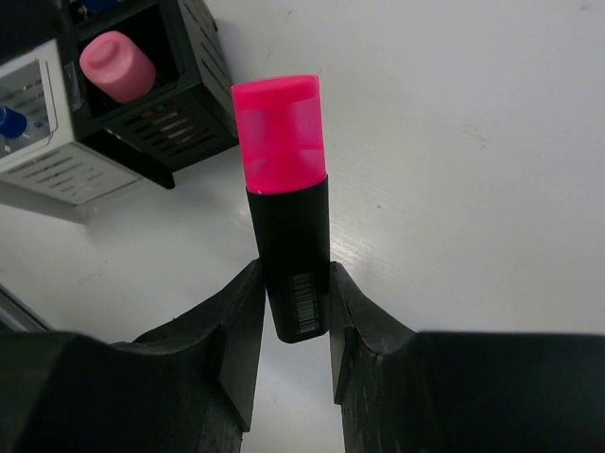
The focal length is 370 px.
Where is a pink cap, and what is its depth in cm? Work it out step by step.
Position in the image: (278, 110)
Opposite edges: (274, 78), (291, 191)
Size in the image = √((291 - 274)² + (191 - 78)²) = 114 px
Physical size ≈ 3.4 cm
Depth = focal length · physical size / size in the image = 370 · 3.4 / 114 = 11.0 cm
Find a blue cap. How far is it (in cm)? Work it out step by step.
Position in the image: (13, 123)
Opposite edges: (13, 110), (13, 138)
Size in the image = 138 - 110 = 28 px
Physical size ≈ 2.2 cm
Depth = focal length · physical size / size in the image = 370 · 2.2 / 28 = 29.1 cm
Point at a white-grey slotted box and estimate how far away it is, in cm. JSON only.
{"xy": [55, 167], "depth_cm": 31.3}
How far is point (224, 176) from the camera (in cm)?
39.1
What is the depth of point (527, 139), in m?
0.34
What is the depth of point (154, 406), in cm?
5.2
